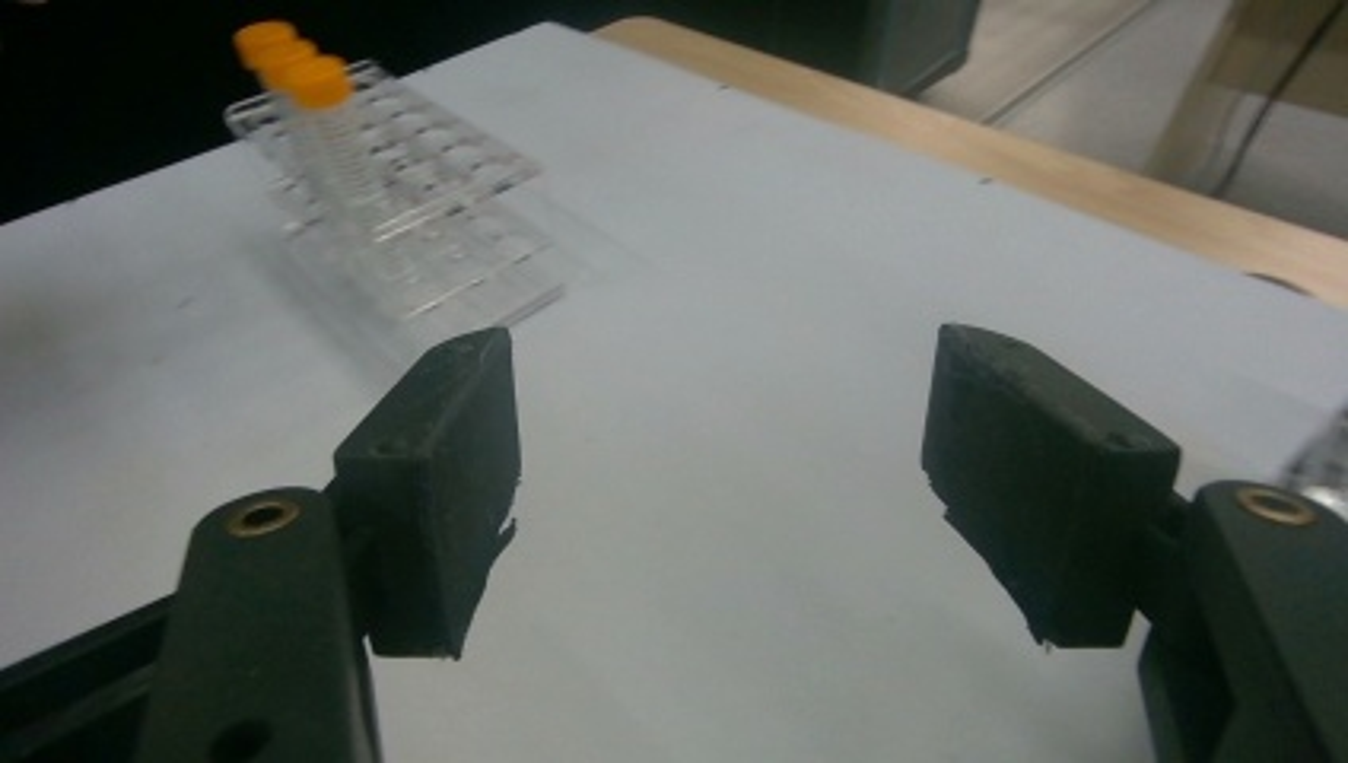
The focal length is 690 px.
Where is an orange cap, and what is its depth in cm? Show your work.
Position in the image: (316, 81)
Edge pixels: (289, 93), (344, 74)
Size in the image = √((344 - 289)² + (93 - 74)²) = 58 px
Actual size ≈ 2.0 cm
Distance from the camera = focal length · actual size / size in the image = 690 · 2.0 / 58 = 23.8 cm
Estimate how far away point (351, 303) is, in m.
0.346
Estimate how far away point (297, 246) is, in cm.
38.0
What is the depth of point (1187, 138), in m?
1.324
